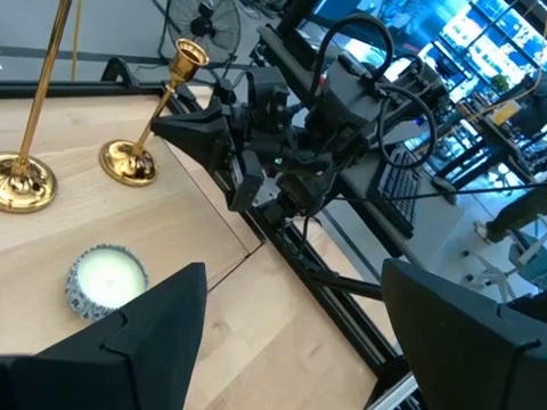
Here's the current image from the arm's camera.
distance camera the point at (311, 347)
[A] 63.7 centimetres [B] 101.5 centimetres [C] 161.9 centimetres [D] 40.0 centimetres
A
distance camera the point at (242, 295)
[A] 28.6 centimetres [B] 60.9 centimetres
B
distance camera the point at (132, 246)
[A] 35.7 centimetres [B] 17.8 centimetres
A
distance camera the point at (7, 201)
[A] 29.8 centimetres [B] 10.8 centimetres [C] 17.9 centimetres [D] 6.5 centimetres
A
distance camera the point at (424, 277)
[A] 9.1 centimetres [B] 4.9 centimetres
A
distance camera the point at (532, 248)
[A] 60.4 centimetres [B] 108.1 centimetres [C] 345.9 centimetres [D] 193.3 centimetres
C
